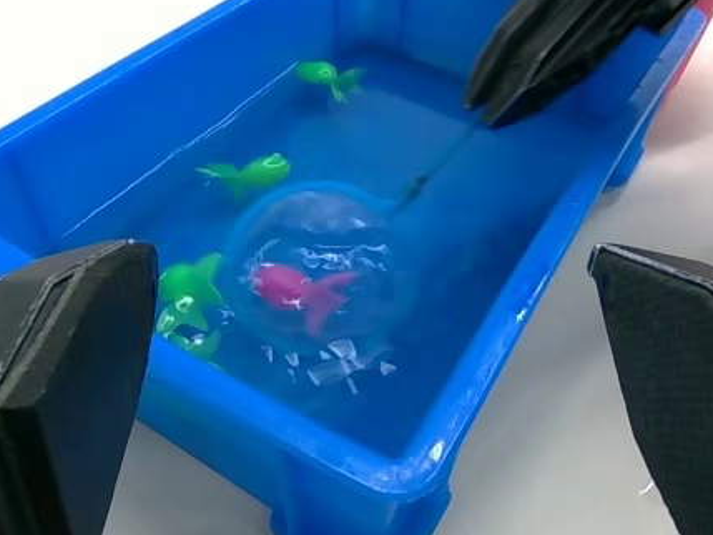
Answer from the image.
**Question:** Please tell me whether point (682, 344) or point (422, 469) is farther from the camera.
**Answer:** Point (422, 469)

**Question:** Of point (190, 271) and point (697, 474), is the latter farther from the camera? Answer yes or no.
**Answer:** No

**Question:** what depth is point (379, 216) at
No need to be exact.
**Answer:** ~11 inches

**Question:** Let me know the depth of point (250, 221). No need to be exact.
**Answer:** ~11 inches

**Question:** Tell me how far into the scene point (286, 414) sits, measured from the camera. No need to be exact.
**Answer:** ~6 inches

